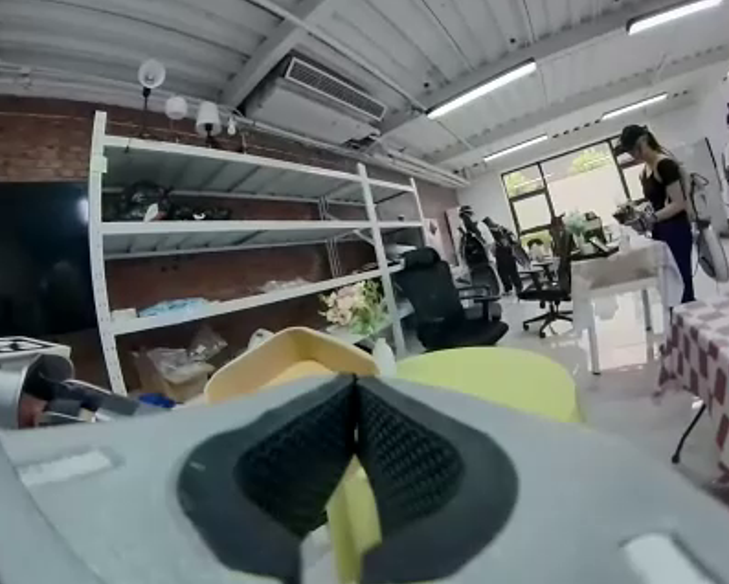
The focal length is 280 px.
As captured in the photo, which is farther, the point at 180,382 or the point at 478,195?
the point at 478,195

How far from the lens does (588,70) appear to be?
2430 millimetres

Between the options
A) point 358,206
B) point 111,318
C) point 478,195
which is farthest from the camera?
point 478,195

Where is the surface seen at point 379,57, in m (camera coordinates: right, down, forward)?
(0.170, -2.242, 2.114)

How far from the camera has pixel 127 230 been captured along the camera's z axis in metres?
1.030

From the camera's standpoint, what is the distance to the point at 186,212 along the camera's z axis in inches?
49.36

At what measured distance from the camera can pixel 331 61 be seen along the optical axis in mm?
2065

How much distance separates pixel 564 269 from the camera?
2562 millimetres

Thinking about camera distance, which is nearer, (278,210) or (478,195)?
(278,210)

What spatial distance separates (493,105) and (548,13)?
5.817ft

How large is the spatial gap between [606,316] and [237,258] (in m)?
2.794

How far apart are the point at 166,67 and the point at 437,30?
248.3 centimetres

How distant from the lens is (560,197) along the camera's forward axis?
490.8 centimetres

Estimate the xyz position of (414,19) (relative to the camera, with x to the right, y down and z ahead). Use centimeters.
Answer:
(46.1, -227.3, 166.5)

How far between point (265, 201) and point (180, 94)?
1.339 metres

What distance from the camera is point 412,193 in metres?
3.328

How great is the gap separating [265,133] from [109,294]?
6.870 ft

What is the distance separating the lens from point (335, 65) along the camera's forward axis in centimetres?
212.2

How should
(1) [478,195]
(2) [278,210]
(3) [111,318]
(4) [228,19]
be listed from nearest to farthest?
(3) [111,318], (4) [228,19], (2) [278,210], (1) [478,195]

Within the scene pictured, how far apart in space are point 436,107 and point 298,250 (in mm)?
2159

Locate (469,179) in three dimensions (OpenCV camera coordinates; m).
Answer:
(2.546, -2.632, 6.093)

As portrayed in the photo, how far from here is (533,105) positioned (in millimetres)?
3397

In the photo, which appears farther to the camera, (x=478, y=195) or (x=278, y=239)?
(x=478, y=195)
